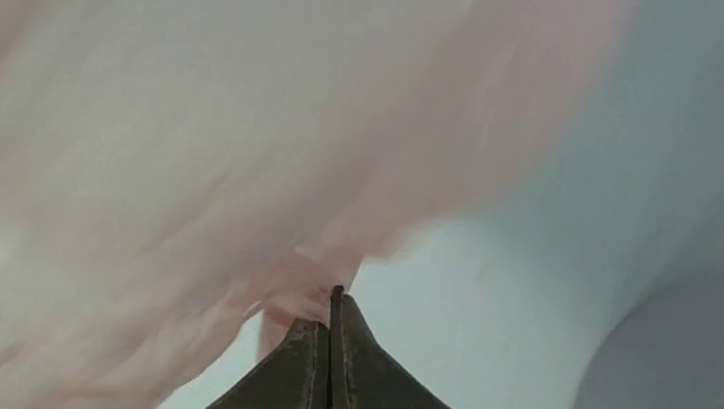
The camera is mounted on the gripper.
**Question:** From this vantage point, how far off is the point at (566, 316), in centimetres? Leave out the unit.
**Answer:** 31.9

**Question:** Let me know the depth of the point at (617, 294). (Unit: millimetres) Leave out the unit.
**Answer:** 323

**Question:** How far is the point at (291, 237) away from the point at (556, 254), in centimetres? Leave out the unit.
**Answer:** 14.1

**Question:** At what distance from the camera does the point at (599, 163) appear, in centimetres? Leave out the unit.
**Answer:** 32.5

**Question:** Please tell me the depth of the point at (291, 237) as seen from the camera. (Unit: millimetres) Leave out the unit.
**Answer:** 298

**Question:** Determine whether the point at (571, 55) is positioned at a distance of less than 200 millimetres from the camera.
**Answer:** no

